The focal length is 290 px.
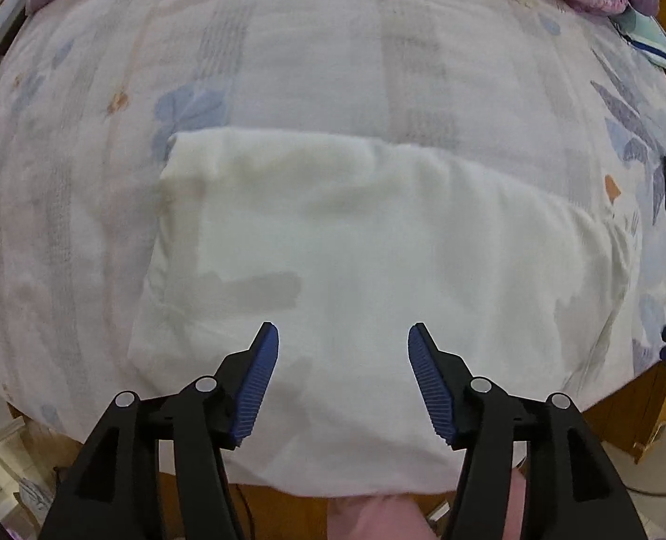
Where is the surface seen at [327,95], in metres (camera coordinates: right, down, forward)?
(-0.006, -0.163, 0.230)

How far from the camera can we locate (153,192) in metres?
0.222

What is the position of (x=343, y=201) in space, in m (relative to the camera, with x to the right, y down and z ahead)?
(0.008, -0.052, 0.211)

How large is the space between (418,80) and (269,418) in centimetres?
34.8

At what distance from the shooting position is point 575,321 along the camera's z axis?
20.2 centimetres

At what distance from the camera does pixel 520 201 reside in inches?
8.27

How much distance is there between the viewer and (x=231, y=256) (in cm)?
21.5

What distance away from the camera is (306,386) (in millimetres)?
212

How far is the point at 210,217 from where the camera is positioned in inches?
8.33

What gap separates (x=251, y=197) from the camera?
0.214m

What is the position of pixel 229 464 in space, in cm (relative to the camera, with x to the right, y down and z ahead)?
(-10.0, 18.9, 21.3)

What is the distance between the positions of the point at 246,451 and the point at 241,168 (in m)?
0.245

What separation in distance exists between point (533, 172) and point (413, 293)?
198 millimetres

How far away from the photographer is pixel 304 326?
0.700 ft

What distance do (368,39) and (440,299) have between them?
0.905ft

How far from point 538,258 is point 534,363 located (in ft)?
0.315

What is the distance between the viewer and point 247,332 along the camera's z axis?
214mm

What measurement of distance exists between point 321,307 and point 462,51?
1.063 feet
